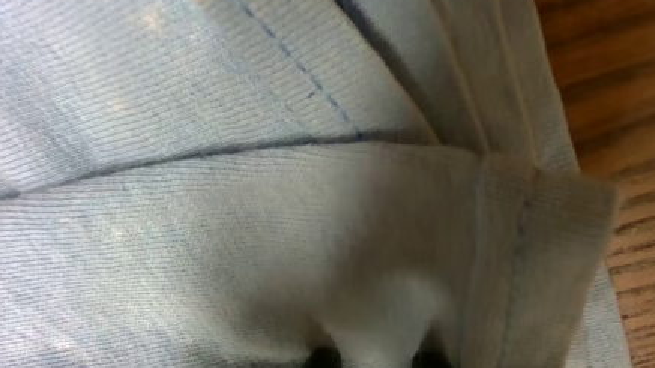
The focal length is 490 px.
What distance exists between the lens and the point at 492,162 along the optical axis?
0.236 ft

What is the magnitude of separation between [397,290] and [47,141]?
2.38 inches

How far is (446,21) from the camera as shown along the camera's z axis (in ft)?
0.212

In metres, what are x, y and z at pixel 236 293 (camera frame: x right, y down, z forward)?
(-0.016, 0.020, 0.088)

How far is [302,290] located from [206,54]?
0.042 m

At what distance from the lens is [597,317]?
0.272 feet

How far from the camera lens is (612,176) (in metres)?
0.071

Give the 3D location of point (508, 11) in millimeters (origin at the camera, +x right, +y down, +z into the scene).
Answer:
(24, -23, 63)

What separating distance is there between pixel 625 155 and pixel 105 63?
0.252 ft

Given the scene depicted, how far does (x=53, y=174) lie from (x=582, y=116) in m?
0.083

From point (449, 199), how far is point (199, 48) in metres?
0.043

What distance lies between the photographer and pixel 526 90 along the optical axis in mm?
67

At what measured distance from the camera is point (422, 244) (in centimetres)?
7.8

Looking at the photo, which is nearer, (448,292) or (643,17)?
(643,17)

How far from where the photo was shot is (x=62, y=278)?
91 mm

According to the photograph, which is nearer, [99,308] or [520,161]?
[520,161]

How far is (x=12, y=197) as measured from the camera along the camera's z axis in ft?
0.286

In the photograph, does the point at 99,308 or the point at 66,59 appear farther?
the point at 99,308

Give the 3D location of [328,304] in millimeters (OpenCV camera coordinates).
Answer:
(0, 21, 86)

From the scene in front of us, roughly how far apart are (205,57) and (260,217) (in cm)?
2.6

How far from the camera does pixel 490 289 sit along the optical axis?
0.081 m
